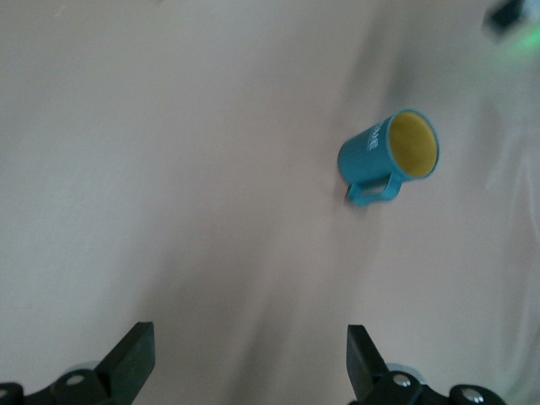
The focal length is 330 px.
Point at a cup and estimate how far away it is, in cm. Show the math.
Location: (369, 176)
Opposite edges: (347, 183), (435, 132)
Apparent size = sqrt((435 - 347)^2 + (183 - 132)^2) = 102 px
True size: about 11.6 cm
Depth = focal length * true size / apparent size = 330 * 11.6 / 102 = 37.5 cm
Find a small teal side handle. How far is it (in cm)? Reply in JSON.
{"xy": [357, 197], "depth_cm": 40.2}
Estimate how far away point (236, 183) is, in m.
0.37
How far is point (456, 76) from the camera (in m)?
0.57
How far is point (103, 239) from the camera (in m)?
0.30
